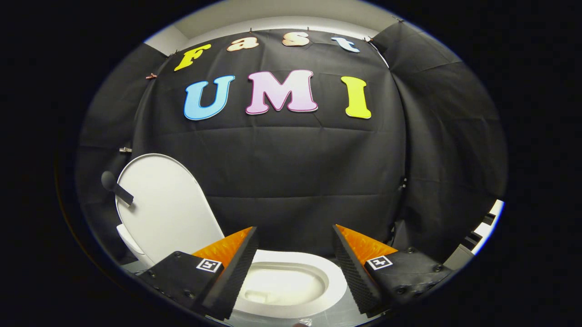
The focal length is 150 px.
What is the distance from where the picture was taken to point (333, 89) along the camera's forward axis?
0.689 metres

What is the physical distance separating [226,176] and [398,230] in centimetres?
113.0

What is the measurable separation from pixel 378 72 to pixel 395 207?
1074 millimetres

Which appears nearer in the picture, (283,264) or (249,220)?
(283,264)

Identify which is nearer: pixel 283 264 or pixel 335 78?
pixel 283 264

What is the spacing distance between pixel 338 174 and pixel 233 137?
1.855 ft

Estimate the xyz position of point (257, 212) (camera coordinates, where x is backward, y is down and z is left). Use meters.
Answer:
(-0.699, 0.247, 0.188)

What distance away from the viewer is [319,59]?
67.0 cm

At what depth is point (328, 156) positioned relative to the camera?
28.11 inches

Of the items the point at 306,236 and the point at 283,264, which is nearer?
the point at 283,264

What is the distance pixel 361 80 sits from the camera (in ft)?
2.284

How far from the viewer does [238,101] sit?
2.151ft

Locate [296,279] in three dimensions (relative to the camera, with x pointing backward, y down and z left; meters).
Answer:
(-0.368, 0.425, -0.003)

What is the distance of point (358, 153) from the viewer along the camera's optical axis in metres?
0.726

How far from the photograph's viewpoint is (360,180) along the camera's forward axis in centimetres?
73.8

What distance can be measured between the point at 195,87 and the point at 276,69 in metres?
0.507

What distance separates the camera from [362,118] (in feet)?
2.346
